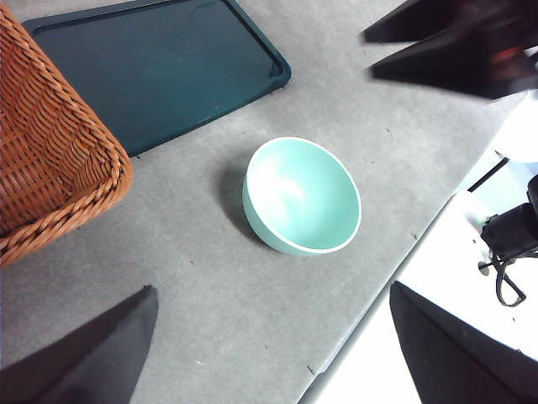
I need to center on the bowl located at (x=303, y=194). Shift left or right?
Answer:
Right.
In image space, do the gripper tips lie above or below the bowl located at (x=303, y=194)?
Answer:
Below.
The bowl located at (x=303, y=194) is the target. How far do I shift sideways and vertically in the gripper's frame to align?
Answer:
Right by 30 millimetres, then down by 70 millimetres.
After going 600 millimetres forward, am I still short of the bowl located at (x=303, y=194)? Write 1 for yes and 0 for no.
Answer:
0
